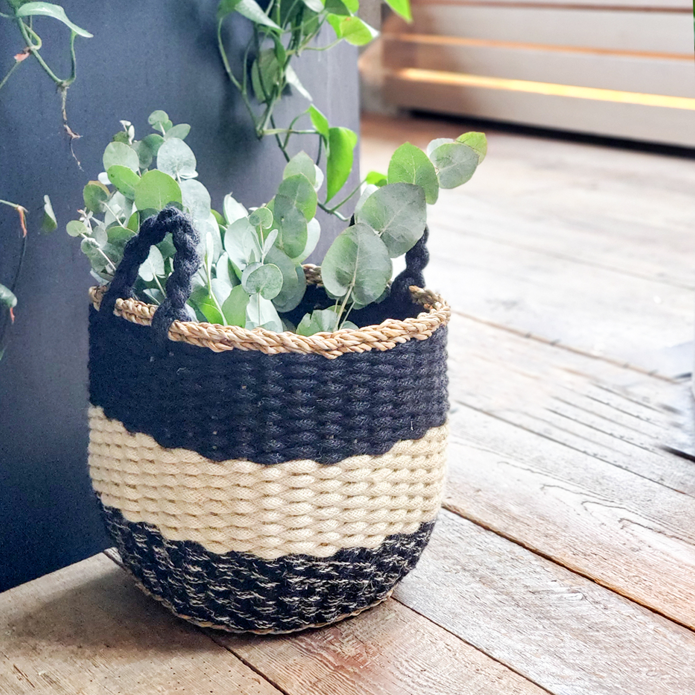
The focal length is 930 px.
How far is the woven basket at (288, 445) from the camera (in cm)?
72.9
